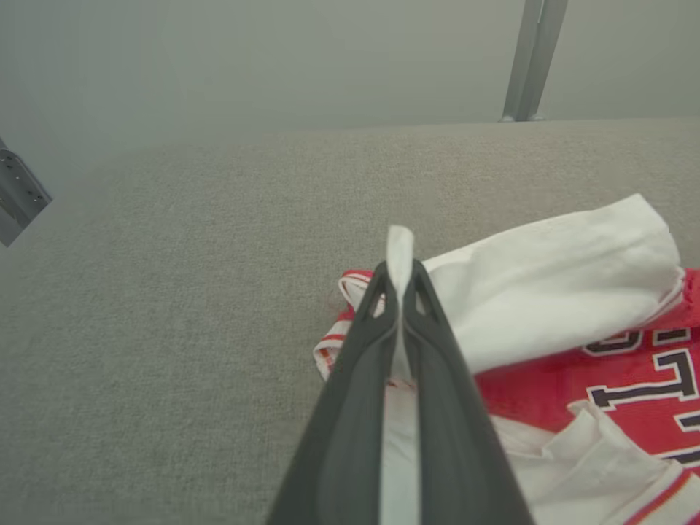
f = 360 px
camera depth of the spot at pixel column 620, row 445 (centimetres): 12.7
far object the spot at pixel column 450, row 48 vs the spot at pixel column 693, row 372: spot at pixel column 450, row 48
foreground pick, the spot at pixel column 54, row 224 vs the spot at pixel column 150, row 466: spot at pixel column 150, row 466
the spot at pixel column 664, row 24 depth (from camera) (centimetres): 54.6
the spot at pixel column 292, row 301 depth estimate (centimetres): 22.9
